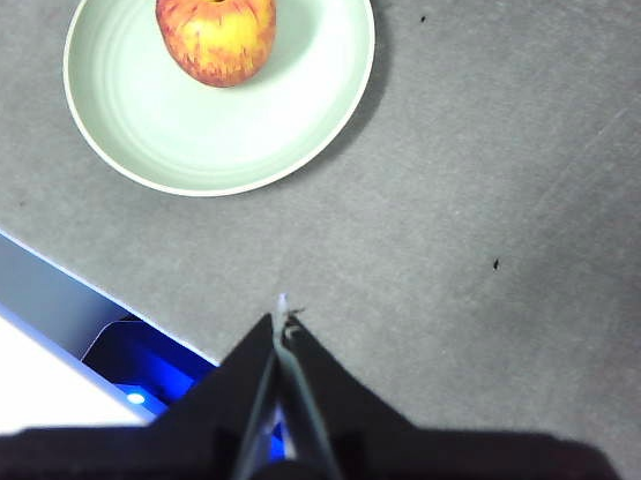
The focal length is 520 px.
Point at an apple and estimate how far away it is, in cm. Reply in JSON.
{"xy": [216, 4], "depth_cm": 28.3}
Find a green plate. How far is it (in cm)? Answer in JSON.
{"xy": [185, 136], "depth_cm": 34.0}
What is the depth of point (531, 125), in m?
0.317
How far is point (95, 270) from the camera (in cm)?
33.1
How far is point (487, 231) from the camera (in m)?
0.306
